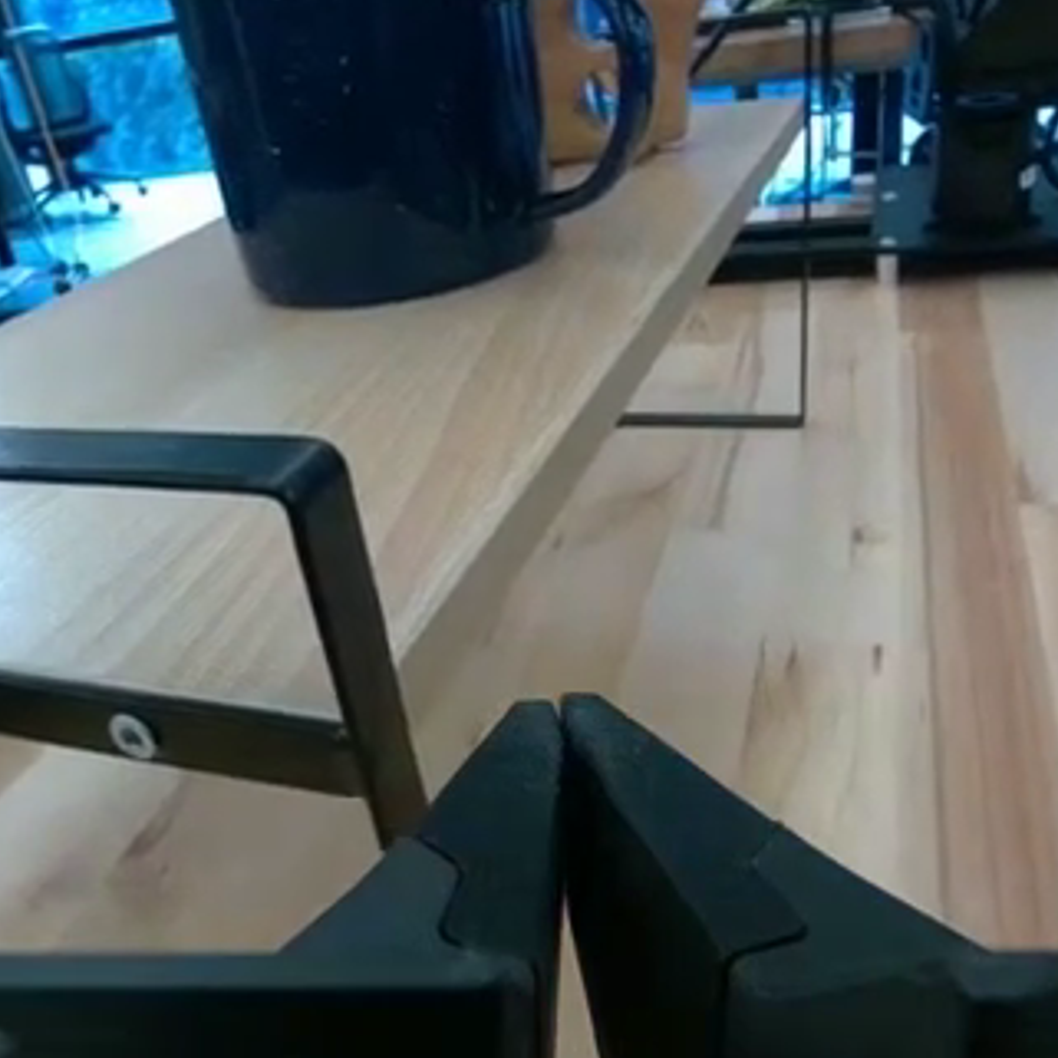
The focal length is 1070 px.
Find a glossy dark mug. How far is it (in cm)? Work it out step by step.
Location: (380, 103)
Opposite edges: (205, 131), (644, 131)
Size in pixels = 644 − 205 = 439 px
True size ≈ 10.6 cm
Depth = focal length × true size / size in pixels = 1070 × 10.6 / 439 = 25.8 cm
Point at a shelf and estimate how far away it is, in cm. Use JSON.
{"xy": [215, 449], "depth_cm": 11.4}
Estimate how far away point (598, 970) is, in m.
0.09
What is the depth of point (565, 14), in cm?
37.2
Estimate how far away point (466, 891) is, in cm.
6.5
